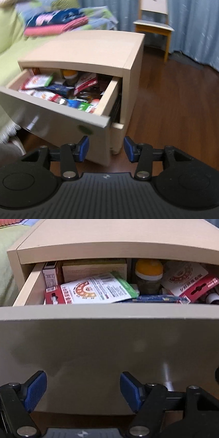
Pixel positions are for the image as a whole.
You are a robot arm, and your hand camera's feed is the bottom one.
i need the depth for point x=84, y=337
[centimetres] 14.1
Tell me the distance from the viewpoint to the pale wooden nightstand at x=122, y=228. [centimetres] 30.9
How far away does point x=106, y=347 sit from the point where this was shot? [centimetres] 14.8
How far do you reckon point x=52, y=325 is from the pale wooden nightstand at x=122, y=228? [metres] 0.254
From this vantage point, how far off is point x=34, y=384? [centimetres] 10.7
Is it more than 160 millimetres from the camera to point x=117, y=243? yes
